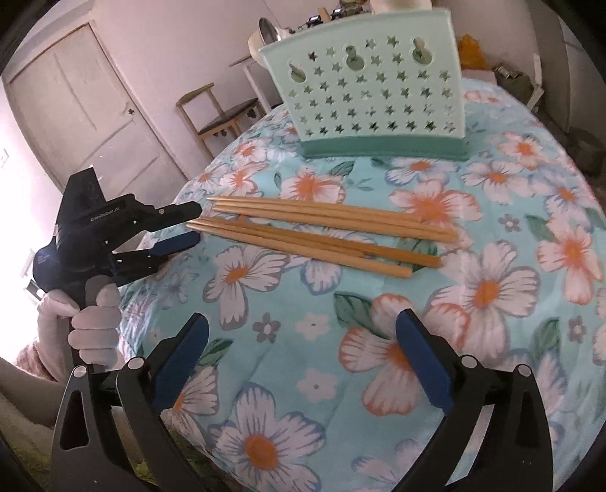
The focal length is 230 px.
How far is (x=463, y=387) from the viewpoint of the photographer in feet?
0.164

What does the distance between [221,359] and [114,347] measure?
0.392ft

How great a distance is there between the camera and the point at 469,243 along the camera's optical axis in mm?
115

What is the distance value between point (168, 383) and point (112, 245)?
0.498ft

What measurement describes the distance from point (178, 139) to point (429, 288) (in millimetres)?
1878

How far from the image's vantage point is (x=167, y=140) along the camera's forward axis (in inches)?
56.01

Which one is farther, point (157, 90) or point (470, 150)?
point (157, 90)

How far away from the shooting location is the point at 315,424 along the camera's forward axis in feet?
0.285

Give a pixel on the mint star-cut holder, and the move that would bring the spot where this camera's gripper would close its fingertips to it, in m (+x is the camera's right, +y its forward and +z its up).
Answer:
(371, 95), offset (0.063, 0.039, 0.175)

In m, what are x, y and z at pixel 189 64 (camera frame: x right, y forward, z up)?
(-0.855, 1.220, 1.447)

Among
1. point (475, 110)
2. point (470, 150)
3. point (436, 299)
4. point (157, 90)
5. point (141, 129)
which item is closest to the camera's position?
point (436, 299)

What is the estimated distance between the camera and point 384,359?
9.7 cm

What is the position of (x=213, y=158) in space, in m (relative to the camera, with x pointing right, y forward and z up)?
(-0.635, 1.526, 0.671)

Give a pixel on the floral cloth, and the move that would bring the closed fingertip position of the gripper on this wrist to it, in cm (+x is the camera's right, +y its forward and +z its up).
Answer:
[492, 288], offset (10.3, -3.6, 1.6)

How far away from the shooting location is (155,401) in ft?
0.179

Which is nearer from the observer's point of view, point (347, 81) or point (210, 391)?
point (210, 391)

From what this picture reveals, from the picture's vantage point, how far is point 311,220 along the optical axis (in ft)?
0.576

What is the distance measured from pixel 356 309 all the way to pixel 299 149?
0.216m

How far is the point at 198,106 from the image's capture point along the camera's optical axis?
1.399 meters
